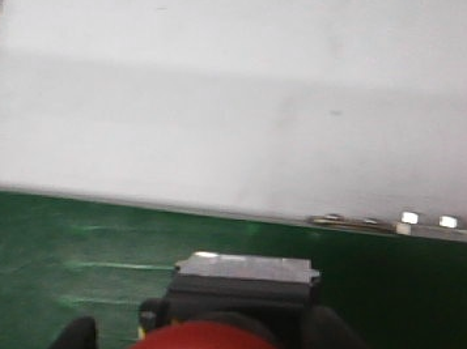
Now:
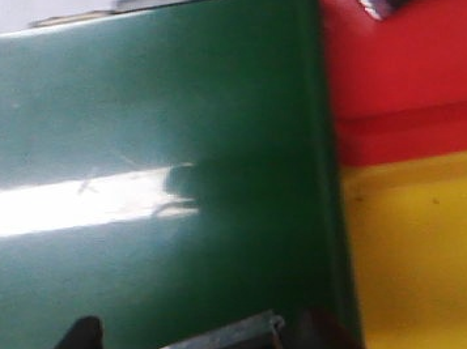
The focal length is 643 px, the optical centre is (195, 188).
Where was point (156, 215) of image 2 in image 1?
out of view
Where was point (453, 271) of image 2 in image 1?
out of view
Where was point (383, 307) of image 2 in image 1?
out of view
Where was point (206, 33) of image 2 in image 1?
out of view
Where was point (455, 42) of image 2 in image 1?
out of view
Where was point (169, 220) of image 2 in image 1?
out of view
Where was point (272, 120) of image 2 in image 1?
out of view
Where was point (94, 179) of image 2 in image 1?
out of view
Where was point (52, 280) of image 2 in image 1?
out of view
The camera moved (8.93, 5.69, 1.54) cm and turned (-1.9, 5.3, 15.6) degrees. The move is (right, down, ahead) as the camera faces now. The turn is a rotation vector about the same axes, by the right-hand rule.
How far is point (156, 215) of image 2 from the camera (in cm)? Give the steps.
Match in image 1: out of view, so can't triangulate
Estimated depth: about 24.5 cm
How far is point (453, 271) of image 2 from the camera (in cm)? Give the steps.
Match in image 1: out of view, so can't triangulate
Estimated depth: about 30.9 cm
